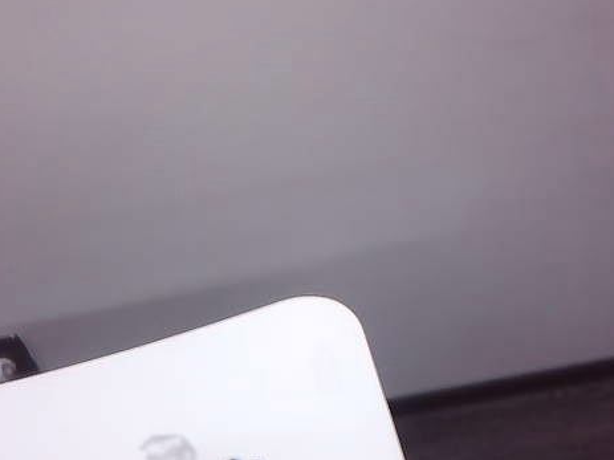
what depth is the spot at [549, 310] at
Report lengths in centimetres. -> 109.0 cm
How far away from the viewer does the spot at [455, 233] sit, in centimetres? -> 92.9 cm
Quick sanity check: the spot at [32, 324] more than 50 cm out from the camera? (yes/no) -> yes
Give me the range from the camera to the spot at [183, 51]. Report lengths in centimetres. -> 67.5 cm
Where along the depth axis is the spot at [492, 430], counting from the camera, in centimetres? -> 123.4 cm
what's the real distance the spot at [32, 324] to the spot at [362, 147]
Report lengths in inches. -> 21.9 in
